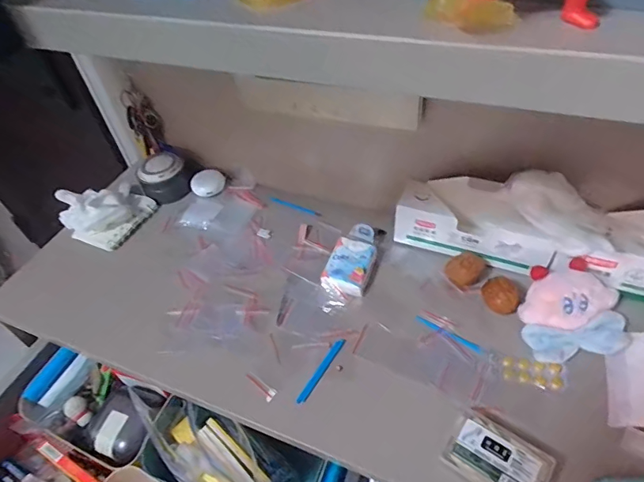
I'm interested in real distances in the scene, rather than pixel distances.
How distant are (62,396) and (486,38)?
64.4 cm

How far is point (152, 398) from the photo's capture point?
1.811ft

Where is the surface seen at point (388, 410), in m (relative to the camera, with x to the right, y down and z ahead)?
(0.064, 0.164, 0.434)

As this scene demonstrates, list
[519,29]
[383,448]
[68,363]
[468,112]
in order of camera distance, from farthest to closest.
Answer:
[68,363] → [468,112] → [383,448] → [519,29]

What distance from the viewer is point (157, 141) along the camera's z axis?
26.15 inches

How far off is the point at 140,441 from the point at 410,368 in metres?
0.324

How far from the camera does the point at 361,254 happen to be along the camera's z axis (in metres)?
0.527

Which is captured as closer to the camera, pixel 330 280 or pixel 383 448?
pixel 383 448

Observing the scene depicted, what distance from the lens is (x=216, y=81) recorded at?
0.524 m

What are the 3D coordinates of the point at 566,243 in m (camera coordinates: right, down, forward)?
(0.241, 0.003, 0.441)

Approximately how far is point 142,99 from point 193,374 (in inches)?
14.52

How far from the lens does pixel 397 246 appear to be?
0.556m

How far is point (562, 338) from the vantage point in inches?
17.30

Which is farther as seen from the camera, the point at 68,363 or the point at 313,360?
the point at 68,363

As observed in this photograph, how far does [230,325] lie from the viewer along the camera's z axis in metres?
0.490

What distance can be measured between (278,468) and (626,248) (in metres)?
0.429

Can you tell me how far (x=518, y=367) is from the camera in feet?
1.429

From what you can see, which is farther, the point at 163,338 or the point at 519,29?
the point at 163,338

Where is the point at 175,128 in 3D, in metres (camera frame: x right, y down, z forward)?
(-0.199, -0.153, 0.608)

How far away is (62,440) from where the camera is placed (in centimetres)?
51.5

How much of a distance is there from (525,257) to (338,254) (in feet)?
0.675

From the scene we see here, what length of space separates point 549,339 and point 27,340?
0.610 meters

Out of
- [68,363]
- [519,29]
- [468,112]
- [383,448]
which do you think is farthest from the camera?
[68,363]
